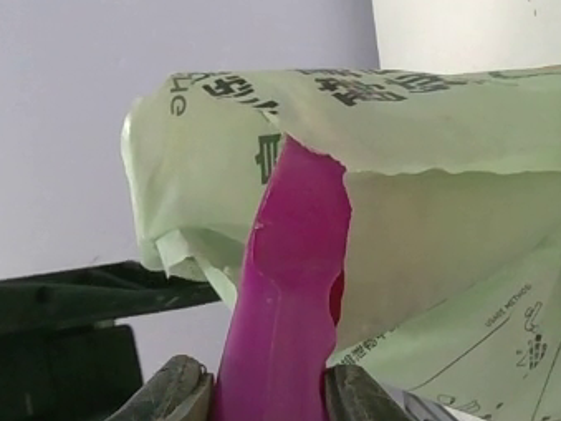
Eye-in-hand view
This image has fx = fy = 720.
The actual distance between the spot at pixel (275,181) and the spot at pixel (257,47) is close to 0.696 meters.
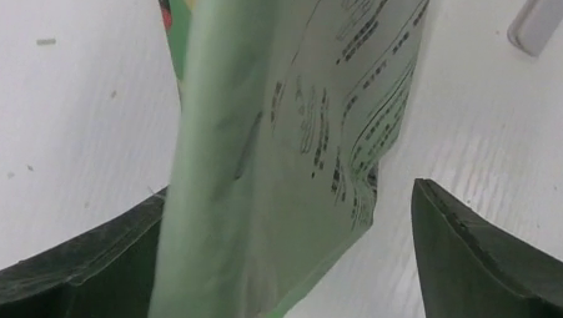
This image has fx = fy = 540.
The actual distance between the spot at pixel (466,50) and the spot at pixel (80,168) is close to 0.238 meters.
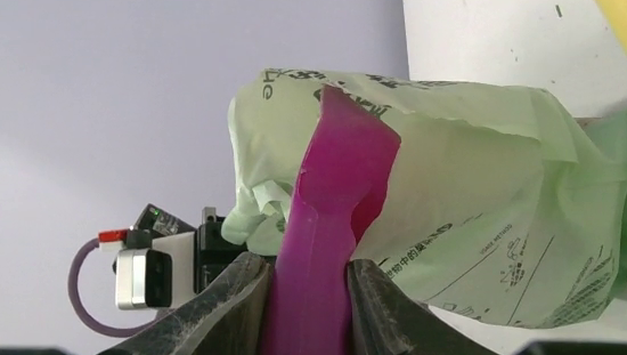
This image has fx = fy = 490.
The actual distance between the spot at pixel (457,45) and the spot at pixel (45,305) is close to 0.780 meters.
